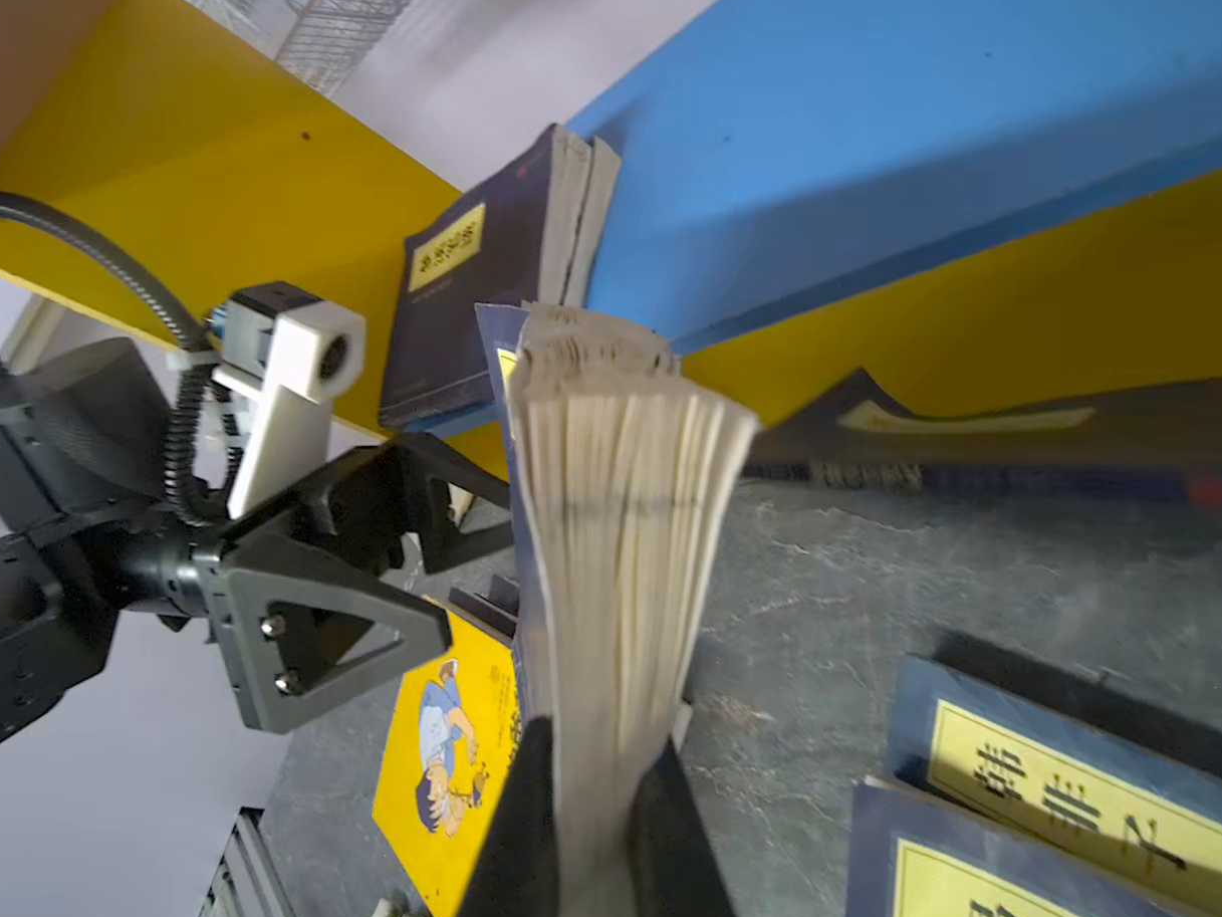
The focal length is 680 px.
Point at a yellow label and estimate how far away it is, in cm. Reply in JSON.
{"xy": [1124, 829], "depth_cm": 21.6}
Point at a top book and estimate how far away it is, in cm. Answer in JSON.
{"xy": [508, 247], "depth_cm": 36.3}
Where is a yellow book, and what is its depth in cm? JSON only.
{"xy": [454, 720], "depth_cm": 42.6}
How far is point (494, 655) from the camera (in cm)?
41.4
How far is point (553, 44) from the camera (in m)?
0.62
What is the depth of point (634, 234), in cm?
33.4
